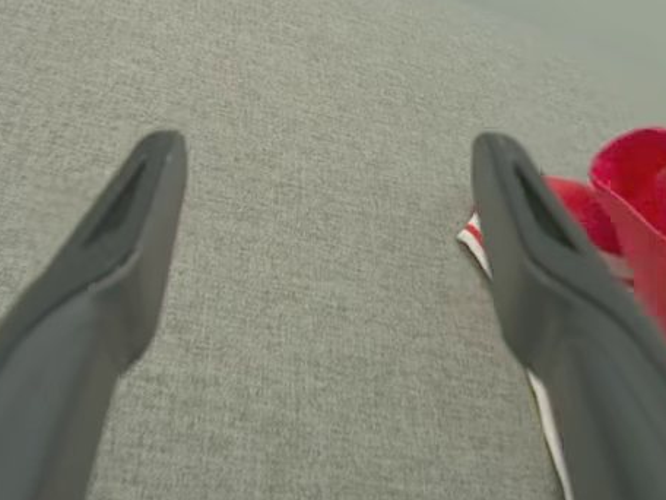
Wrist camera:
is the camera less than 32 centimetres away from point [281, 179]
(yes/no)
yes
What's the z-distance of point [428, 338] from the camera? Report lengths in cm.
22.9
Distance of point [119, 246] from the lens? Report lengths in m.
0.082
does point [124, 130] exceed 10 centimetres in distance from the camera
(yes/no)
yes
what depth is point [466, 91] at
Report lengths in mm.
334
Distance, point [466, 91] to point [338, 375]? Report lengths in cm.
17.8
